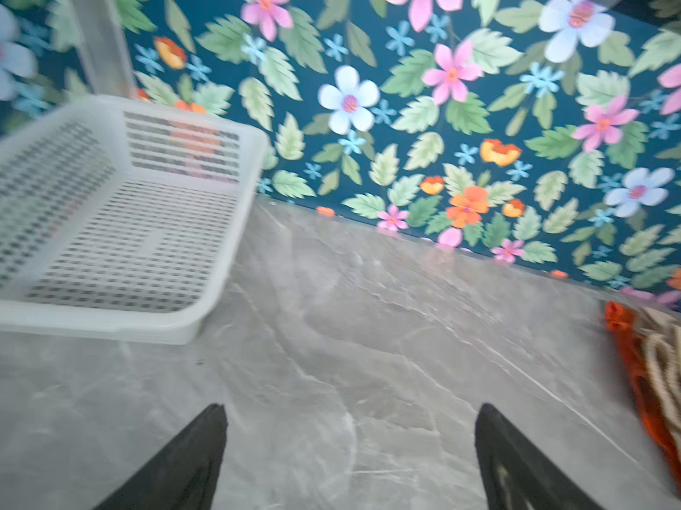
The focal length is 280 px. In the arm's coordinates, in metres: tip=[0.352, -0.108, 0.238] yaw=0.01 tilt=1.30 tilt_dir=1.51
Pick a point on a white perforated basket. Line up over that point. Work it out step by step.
White perforated basket: pixel (92, 318)
Going straight down, the gripper lands: below the picture
Error right in the picture ~ -0.169 m
Error up in the picture ~ 0.098 m
Picture right, in the arm's axes = (cos(yaw), sin(yaw)) = (cos(0.01), sin(0.01)) = (1.000, 0.010)
Picture up, in the arm's axes = (-sin(yaw), cos(yaw)) = (-0.010, 1.000)
Move = error right * picture right + error up * picture up = -0.169 * (1.000, 0.010) + 0.098 * (-0.010, 1.000) = (-0.170, 0.096) m
New position = tip + move = (0.352, -0.108) + (-0.170, 0.096) = (0.182, -0.012) m
Length of the move = sqrt((-0.170)**2 + 0.096**2) = 0.195 m
Lined up to begin with (within 0.02 m)? 0.195 >= 0.02, so no
